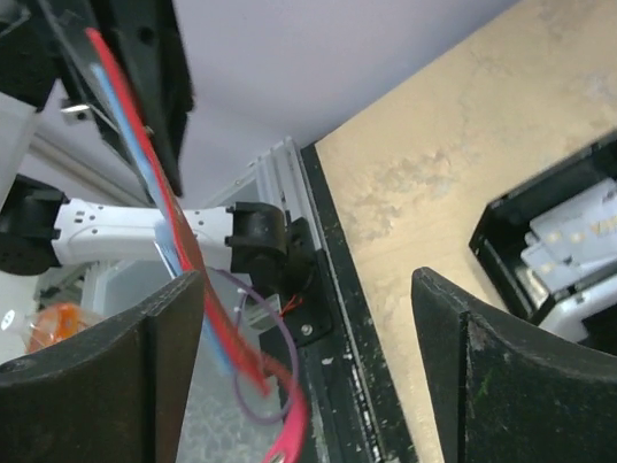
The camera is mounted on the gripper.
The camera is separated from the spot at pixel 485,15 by 27.8 inches.
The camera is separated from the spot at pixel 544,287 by 17.1 inches.
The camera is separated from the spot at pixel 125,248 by 20.2 inches.
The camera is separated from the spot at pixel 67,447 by 2.6 inches.
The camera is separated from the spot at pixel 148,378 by 3.9 inches.
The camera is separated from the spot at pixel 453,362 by 4.2 inches.
